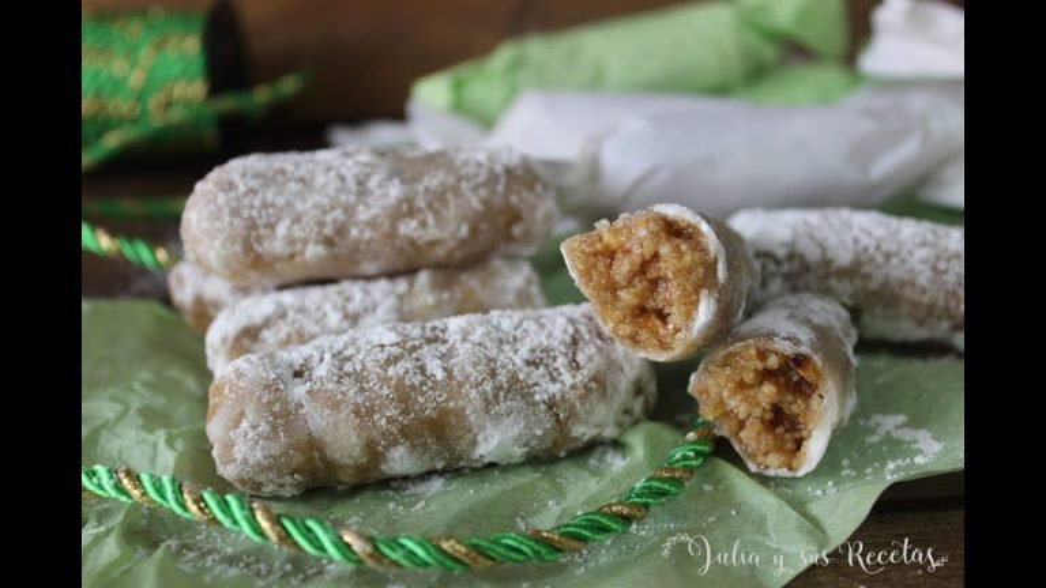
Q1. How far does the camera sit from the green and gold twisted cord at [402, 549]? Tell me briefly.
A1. 0.270 m.

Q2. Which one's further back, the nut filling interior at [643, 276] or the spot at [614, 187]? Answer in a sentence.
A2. The spot at [614, 187] is deeper.

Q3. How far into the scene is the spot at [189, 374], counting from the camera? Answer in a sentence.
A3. I'd say 0.361 m.

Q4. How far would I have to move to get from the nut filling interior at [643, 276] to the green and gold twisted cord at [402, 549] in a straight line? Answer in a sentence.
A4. The distance is about 0.072 m.

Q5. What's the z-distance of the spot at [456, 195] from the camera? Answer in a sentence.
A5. It's about 0.342 m away.

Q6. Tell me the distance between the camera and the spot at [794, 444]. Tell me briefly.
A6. About 0.302 m from the camera.

